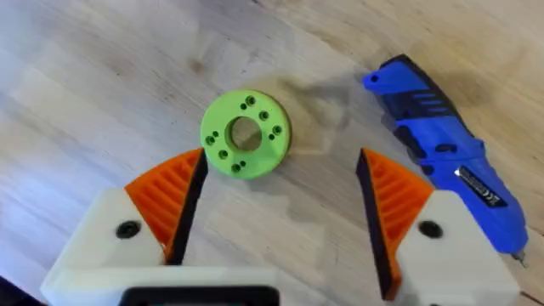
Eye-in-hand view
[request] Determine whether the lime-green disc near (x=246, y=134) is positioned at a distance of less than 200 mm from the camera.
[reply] No
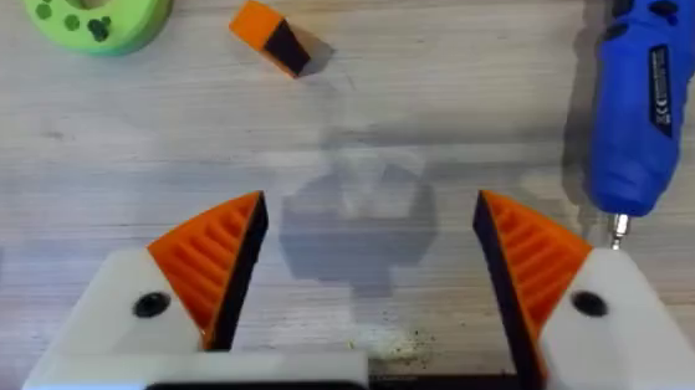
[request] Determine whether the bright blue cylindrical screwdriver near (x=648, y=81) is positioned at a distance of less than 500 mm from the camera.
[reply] Yes
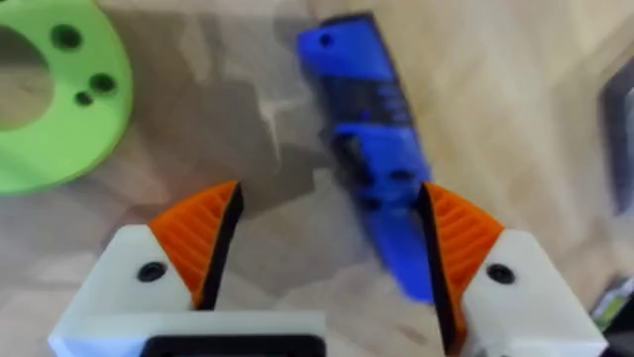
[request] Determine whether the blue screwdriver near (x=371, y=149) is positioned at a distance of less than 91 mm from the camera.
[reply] No
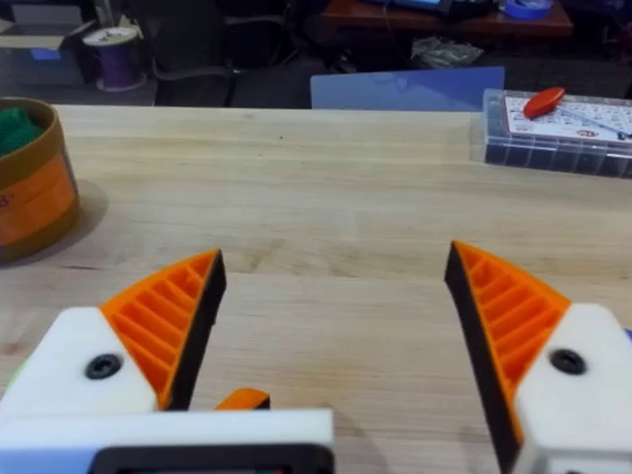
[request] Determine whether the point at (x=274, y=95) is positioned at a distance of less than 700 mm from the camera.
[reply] No
